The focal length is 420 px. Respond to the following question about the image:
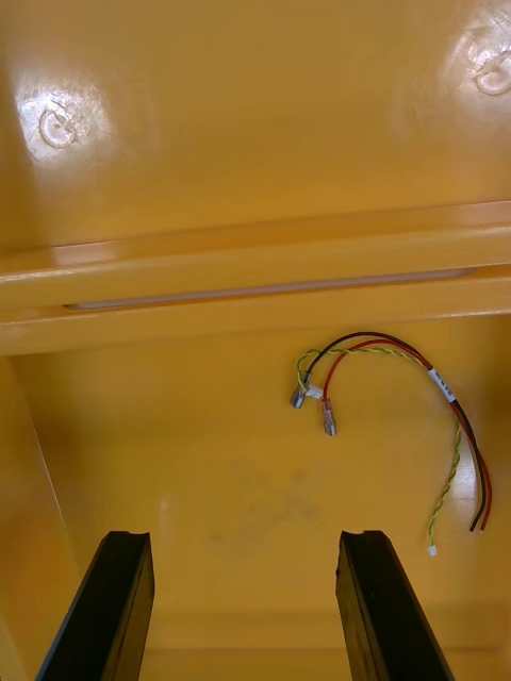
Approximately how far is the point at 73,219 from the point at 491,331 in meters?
0.231

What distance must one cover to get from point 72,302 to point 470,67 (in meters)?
0.202

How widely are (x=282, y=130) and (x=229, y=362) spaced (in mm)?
123

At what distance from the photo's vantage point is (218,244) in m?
0.172

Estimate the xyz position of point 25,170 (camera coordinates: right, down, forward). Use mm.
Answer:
(-113, -86, 212)

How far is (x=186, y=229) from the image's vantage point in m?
0.216

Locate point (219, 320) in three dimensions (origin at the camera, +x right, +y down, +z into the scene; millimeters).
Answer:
(-10, -8, 165)

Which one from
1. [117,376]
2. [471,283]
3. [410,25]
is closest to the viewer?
[471,283]

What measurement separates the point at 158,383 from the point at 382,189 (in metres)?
0.160

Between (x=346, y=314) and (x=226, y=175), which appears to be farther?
(x=226, y=175)

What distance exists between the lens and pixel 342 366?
236 millimetres

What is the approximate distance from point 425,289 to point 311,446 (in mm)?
130

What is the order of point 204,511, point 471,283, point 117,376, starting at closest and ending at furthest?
point 471,283 < point 117,376 < point 204,511

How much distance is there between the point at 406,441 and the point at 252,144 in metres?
0.186

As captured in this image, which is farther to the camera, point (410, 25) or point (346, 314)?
point (410, 25)

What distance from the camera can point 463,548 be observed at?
272 mm

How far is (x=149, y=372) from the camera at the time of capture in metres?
0.244

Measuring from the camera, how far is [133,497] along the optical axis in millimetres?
274

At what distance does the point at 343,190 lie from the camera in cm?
20.7

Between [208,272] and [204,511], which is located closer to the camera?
[208,272]

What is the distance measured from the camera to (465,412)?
0.793 feet

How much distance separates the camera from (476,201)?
0.205 meters

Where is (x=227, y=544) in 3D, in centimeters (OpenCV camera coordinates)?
(-1.3, 13.8, 28.2)
